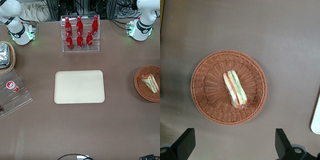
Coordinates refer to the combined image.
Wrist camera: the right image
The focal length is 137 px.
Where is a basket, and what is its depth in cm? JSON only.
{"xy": [206, 102], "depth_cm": 57.0}
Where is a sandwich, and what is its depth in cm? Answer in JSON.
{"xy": [234, 89], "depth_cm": 48.5}
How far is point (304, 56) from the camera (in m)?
0.54
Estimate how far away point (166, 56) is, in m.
0.56
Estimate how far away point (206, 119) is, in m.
0.61
